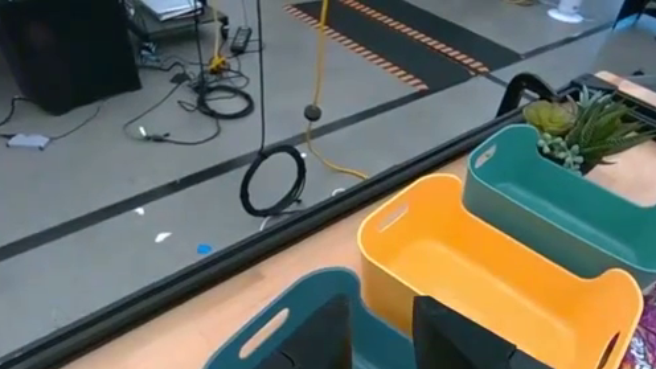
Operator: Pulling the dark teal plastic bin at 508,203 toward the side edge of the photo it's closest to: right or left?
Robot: right
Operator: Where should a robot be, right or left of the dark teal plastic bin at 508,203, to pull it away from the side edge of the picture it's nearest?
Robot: left
